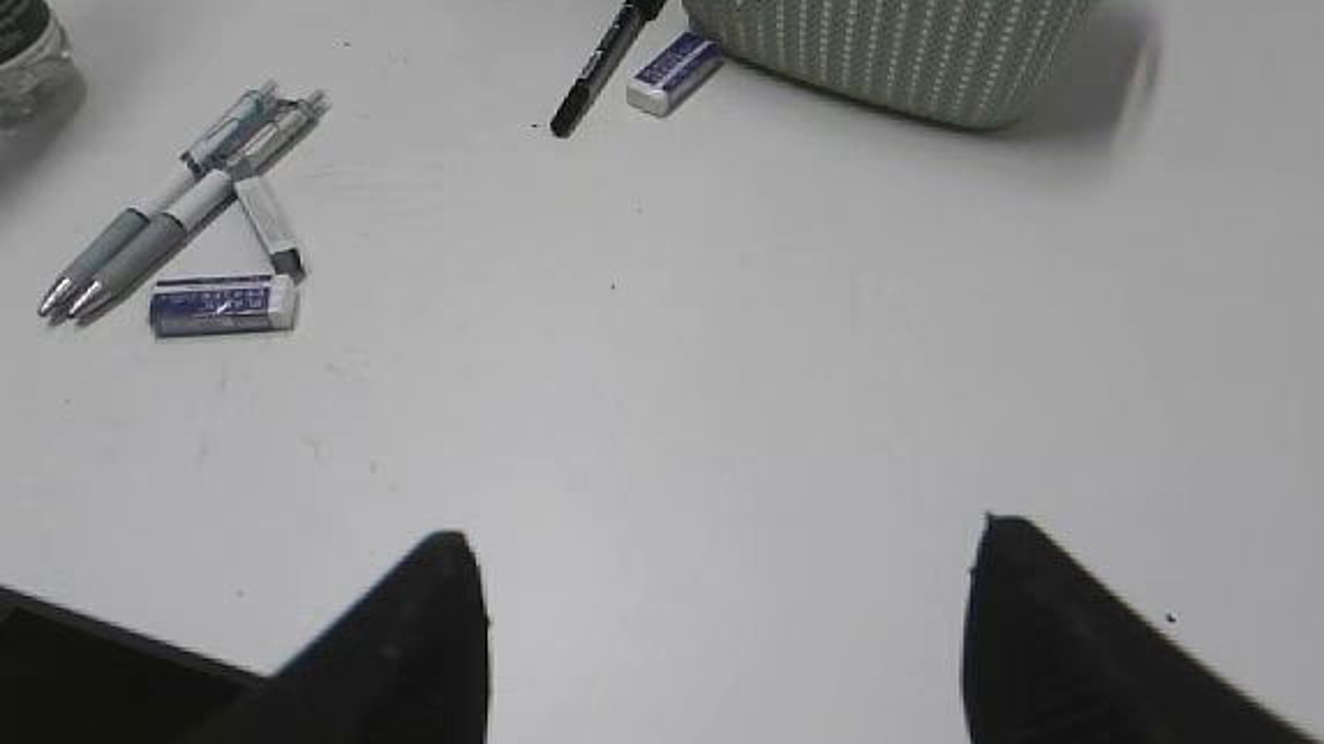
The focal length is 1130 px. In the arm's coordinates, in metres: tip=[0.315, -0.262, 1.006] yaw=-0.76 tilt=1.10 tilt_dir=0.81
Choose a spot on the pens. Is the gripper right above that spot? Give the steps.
Pens: at (167, 220)
Spot straight below the gripper: below the image
Gap right in the image ≈ -0.214 m
Gap up in the image ≈ 0.275 m
Image right, in the arm's axes = (cos(yaw), sin(yaw)) = (cos(-0.76), sin(-0.76)) = (0.725, -0.689)
Image up, in the arm's axes = (-sin(yaw), cos(yaw)) = (0.689, 0.725)
Move = gap right × image right + gap up × image up = -0.214 × (0.725, -0.689) + 0.275 × (0.689, 0.725) = (0.034, 0.347) m
New position = tip + move = (0.315, -0.262) + (0.034, 0.347) = (0.349, 0.085) m
Length of the move = √(0.034² + 0.347²) = 0.349 m
Lined up (within 0.02 m)? 0.349 ≥ 0.02, so no
